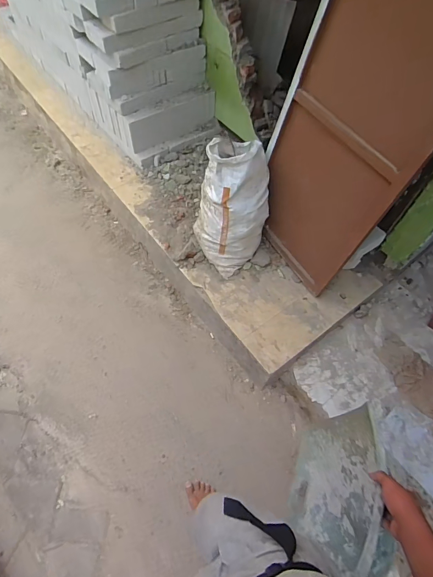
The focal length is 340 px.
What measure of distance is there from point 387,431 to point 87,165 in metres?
2.075

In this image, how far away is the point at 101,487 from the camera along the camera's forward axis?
1.305m

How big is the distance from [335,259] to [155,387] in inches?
37.28

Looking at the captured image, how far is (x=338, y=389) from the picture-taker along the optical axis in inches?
58.22

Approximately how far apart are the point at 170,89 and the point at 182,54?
175mm

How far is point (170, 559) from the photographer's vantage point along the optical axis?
1196 mm

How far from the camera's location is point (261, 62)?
6.686 ft

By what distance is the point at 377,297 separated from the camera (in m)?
1.705

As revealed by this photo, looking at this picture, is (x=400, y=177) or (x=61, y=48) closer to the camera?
(x=400, y=177)

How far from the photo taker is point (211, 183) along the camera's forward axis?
143.1cm

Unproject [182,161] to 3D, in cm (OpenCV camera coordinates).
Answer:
(-19.5, -73.2, 199.2)

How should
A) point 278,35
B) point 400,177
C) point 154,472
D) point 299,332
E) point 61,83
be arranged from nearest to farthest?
point 400,177 < point 154,472 < point 299,332 < point 278,35 < point 61,83

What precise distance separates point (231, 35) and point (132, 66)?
1.659ft

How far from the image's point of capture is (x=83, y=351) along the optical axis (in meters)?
1.575

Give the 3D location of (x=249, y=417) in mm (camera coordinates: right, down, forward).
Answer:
(140, 554, 1476)

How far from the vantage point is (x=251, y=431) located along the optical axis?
144.8cm

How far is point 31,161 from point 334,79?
186.5 cm

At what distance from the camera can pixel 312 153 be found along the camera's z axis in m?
1.336

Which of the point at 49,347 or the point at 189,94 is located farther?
the point at 189,94

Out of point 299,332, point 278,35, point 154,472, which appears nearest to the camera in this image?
point 154,472

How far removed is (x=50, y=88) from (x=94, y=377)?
6.549 ft

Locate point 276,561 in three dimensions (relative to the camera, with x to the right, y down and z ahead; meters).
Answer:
(0.085, 0.386, 0.488)

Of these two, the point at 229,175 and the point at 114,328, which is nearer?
the point at 229,175
